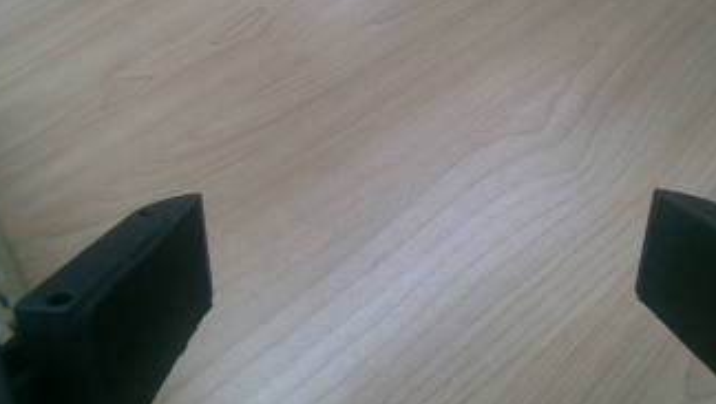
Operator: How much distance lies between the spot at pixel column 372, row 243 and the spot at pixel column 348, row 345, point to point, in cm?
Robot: 4.5
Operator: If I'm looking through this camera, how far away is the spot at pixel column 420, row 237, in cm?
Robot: 21.6
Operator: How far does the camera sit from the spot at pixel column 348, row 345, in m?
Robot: 0.200
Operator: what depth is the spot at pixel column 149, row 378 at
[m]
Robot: 0.077
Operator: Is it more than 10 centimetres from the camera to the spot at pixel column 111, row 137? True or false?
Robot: True.
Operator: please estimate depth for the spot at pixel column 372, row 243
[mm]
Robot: 217
